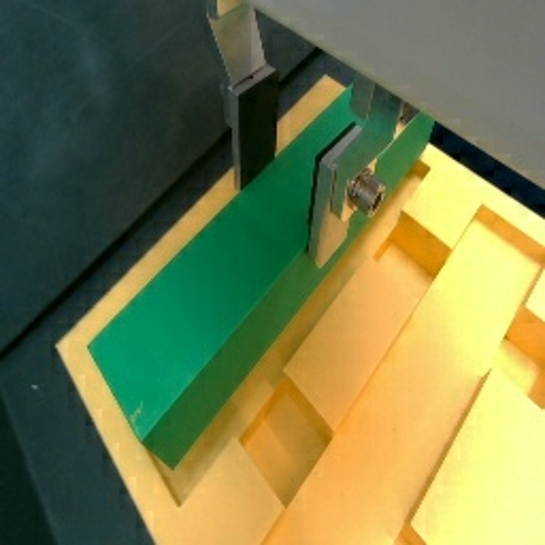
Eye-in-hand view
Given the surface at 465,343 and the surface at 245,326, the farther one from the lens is the surface at 465,343.
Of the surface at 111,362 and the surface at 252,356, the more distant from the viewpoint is the surface at 252,356.
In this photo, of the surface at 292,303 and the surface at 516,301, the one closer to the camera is the surface at 292,303.
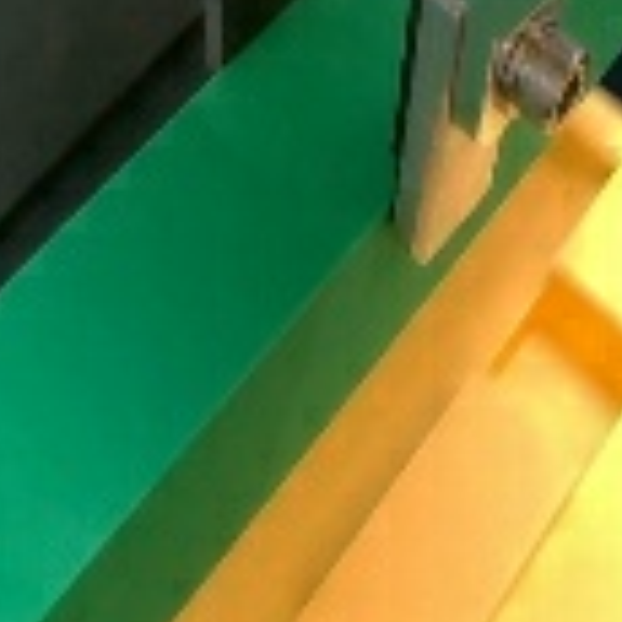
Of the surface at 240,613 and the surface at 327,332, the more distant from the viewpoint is the surface at 240,613.
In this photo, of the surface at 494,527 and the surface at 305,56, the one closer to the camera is the surface at 305,56.
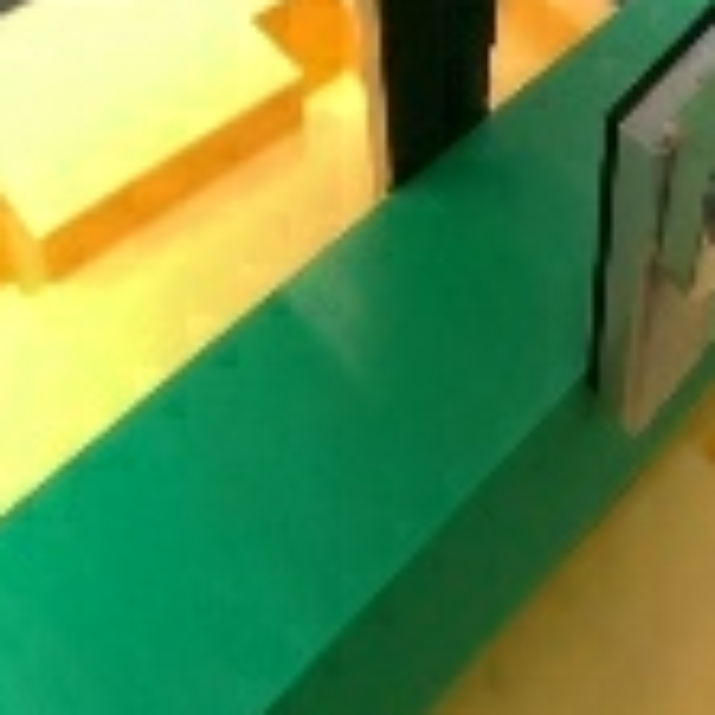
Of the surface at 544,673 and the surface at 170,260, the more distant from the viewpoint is the surface at 170,260.
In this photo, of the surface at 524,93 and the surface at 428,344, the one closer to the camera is the surface at 428,344.
